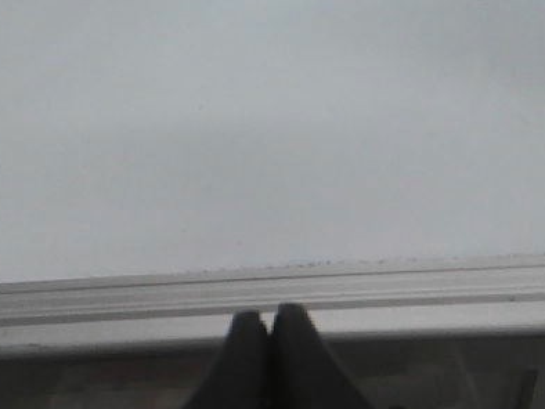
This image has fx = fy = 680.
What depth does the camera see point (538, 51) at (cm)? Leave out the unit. 18.6
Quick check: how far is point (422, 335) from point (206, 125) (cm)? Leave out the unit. 8.2
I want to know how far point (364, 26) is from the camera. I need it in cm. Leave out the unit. 19.0
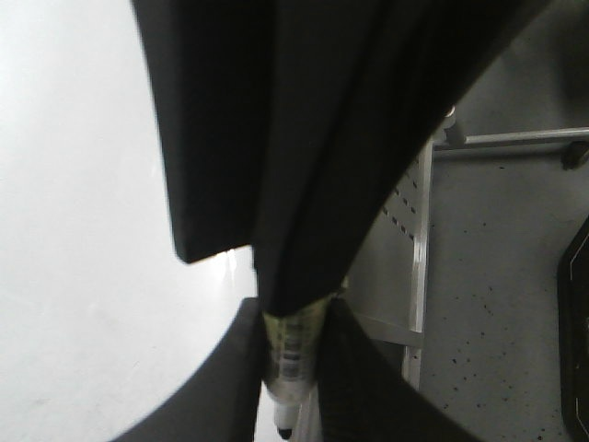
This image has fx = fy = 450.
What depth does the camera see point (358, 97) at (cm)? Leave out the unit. 6.2
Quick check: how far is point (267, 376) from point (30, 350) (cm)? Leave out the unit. 16.7
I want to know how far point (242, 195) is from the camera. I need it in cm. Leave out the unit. 7.5
